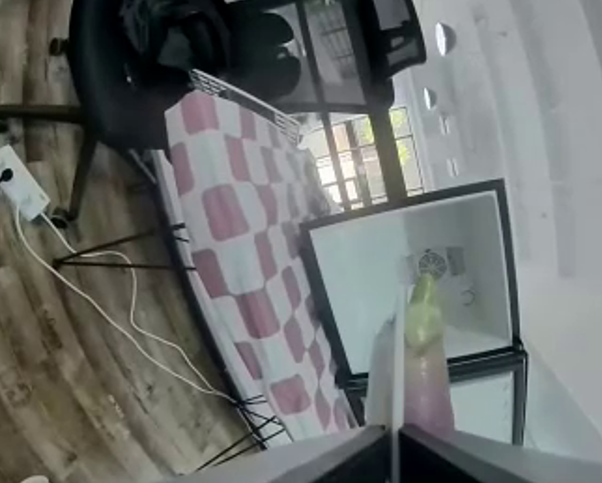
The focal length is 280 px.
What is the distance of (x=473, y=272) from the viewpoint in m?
0.724

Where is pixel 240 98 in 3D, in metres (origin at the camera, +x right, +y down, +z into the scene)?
(-0.137, -0.303, 0.604)

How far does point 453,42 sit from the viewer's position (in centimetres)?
410.3

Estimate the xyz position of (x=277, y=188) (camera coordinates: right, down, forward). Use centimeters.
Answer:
(-5.4, -12.1, 66.2)

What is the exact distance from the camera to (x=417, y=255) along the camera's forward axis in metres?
0.785

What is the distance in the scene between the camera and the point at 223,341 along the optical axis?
4.252 ft

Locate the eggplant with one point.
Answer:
[425,377]

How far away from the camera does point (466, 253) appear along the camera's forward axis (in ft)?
2.409

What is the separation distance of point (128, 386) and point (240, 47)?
119.0cm

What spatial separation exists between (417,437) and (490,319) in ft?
2.485

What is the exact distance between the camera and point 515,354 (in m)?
0.494

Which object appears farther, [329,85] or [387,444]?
[329,85]

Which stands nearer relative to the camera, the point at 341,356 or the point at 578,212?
the point at 341,356

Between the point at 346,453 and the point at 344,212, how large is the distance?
577mm

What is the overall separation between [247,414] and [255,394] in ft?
0.464

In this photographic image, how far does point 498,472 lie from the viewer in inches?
1.73

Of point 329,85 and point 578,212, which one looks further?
point 578,212

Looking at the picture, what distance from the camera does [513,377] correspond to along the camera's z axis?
49.6cm
